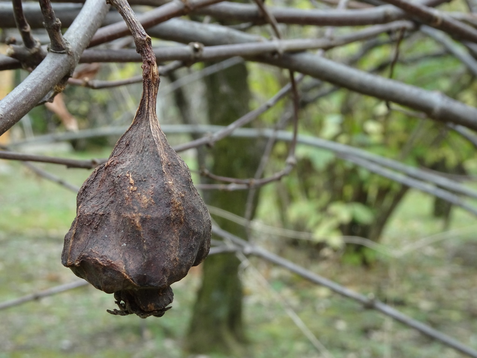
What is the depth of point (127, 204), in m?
0.248
